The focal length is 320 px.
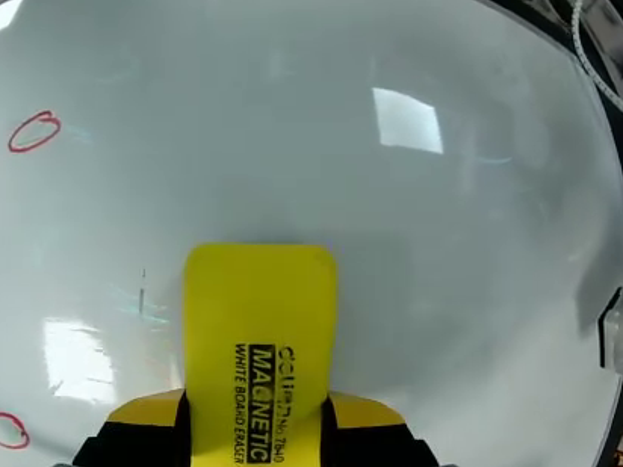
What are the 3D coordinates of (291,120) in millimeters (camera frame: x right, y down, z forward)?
(-8, -50, 135)

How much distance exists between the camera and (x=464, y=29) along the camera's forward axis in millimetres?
175

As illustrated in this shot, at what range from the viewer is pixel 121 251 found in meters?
0.112

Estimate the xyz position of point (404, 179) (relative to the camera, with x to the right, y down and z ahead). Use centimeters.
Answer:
(4.4, -2.5, 14.4)

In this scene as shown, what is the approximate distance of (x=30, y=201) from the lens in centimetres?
10.4

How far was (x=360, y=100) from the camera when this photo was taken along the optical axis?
145 mm

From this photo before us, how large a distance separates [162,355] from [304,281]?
68 millimetres

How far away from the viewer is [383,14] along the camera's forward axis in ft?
0.521

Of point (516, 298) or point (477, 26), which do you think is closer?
point (516, 298)

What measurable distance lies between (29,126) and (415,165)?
0.194m

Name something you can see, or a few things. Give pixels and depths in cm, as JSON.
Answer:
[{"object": "eraser", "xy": [260, 372], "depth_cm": 8.7}]

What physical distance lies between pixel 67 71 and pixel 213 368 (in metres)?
0.164

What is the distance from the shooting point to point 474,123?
16.0cm

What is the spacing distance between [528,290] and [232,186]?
0.173 metres

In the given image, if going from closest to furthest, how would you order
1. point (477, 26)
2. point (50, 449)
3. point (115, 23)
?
point (50, 449)
point (115, 23)
point (477, 26)

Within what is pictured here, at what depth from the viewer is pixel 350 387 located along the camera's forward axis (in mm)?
125

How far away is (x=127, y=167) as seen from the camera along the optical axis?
11.7cm

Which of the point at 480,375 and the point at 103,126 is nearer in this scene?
the point at 103,126
